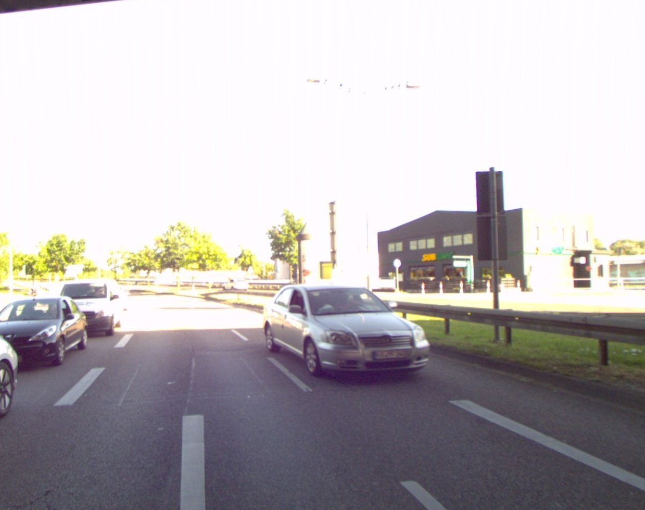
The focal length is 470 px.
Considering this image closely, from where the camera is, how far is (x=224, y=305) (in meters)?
31.5

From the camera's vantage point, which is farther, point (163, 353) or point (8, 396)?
point (163, 353)

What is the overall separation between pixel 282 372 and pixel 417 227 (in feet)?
159

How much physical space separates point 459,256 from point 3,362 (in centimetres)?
4256

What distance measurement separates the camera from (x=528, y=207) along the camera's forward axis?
4647 centimetres

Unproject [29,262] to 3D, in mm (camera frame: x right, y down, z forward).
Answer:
(-46312, 955, 67085)

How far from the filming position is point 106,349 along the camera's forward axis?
38.4 ft

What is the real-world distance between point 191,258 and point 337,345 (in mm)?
44034

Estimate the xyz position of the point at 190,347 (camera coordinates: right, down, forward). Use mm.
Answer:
(-3417, 2368, 11624)

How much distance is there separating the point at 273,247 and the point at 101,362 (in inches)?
1855

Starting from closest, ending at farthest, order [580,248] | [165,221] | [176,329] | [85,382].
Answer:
[85,382] < [176,329] < [580,248] < [165,221]

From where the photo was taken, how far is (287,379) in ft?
26.0

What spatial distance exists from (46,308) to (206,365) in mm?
3900

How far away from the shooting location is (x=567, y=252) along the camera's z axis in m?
49.2

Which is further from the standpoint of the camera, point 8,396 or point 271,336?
point 271,336

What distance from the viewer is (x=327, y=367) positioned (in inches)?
297

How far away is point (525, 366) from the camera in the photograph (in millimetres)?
8245

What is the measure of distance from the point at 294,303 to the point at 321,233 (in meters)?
15.9

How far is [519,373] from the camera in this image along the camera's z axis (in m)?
7.86

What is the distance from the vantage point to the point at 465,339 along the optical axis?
11.8 metres

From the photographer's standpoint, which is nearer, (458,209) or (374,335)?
(374,335)

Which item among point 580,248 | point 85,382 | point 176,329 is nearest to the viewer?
point 85,382

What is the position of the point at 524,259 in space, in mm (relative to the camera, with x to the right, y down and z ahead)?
(16697, 577, 46201)
